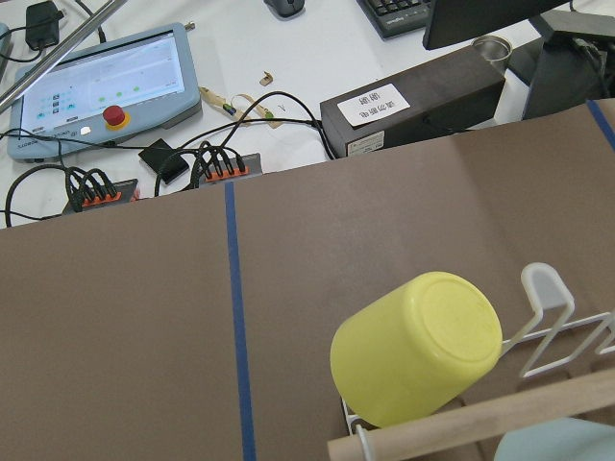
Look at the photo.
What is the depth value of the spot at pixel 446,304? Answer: Around 227 mm.
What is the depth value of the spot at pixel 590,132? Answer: Around 465 mm.
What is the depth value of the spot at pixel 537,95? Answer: Around 587 mm.
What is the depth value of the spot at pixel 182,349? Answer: Around 394 mm.
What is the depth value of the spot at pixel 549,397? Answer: Around 182 mm.
